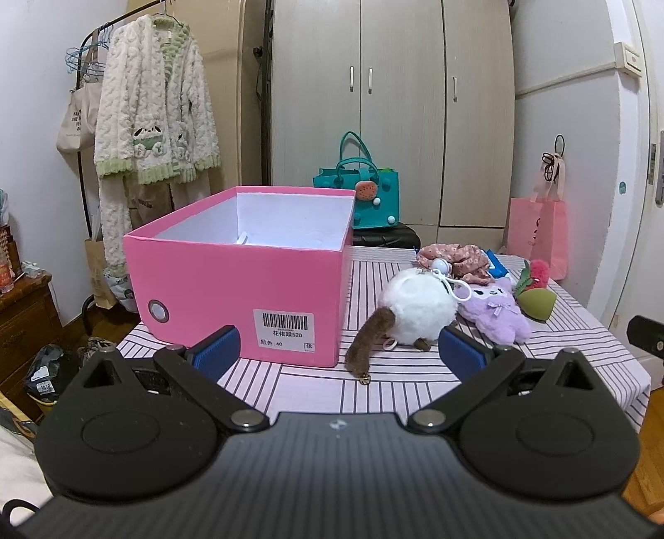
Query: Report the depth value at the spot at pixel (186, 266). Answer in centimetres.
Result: Roughly 23.9 cm from the viewpoint.
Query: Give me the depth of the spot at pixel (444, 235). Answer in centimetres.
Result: Somewhere near 133.0 cm.
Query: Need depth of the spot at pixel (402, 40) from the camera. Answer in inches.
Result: Around 40.4 in.
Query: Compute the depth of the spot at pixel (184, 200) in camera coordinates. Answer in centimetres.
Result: The spot at pixel (184, 200) sits about 123.5 cm away.
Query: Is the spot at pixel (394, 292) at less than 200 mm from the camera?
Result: No.
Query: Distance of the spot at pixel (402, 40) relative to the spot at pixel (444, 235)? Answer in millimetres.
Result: About 874 mm apart.
